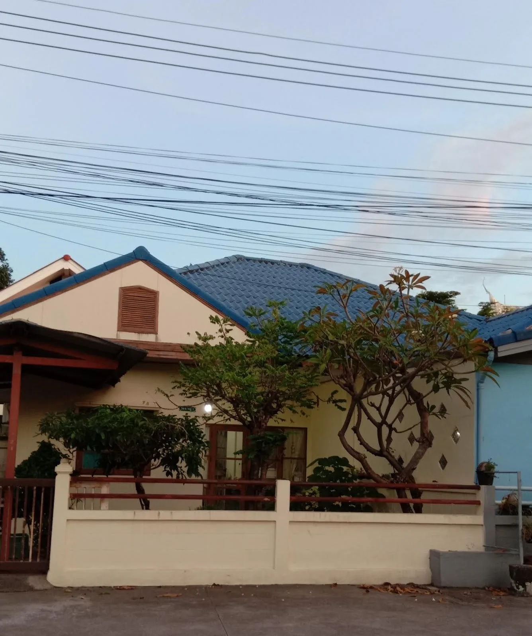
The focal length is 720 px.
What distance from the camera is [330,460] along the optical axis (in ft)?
33.2

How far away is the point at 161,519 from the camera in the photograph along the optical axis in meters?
8.14

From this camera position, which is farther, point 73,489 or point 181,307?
point 181,307

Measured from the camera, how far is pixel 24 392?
11734 mm

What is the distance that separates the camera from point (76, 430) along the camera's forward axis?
8.53 metres

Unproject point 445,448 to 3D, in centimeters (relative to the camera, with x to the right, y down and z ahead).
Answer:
(250, 182, 1000)

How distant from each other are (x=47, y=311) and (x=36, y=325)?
289 centimetres

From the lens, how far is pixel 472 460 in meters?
9.38

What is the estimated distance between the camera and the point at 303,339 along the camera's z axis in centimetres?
952

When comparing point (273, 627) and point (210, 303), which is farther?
point (210, 303)

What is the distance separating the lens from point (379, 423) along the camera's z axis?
9.45 m

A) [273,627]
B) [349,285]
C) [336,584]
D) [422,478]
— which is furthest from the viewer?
[349,285]

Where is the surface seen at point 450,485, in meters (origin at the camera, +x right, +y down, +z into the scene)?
(2.34, 2.11, 9.08)

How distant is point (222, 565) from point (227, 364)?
2.48m

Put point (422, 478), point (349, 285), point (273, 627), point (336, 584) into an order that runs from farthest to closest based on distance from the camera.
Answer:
point (349, 285) → point (422, 478) → point (336, 584) → point (273, 627)

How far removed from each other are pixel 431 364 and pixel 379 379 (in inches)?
26.5

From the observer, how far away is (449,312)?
880cm

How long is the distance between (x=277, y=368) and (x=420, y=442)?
2083mm

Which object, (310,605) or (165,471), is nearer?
(310,605)

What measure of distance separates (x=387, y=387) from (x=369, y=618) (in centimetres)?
320

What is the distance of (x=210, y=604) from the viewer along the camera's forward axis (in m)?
7.27

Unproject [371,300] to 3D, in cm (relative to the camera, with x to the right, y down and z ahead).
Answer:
(215, -36, 1461)

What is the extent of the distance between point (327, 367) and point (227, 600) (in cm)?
305
